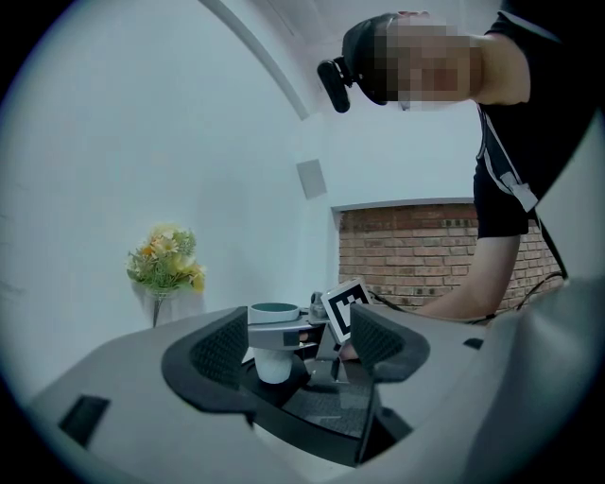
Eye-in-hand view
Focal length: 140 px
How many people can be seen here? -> There is one person in view.
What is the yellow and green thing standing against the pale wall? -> A bunch of flowers
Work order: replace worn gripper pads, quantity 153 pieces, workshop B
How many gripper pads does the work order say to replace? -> 153 pieces
Estimate the distance from the camera to the spot @ <273, 364>. Report lengths in centimetres. -> 17.5 centimetres.
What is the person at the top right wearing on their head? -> A dark cap
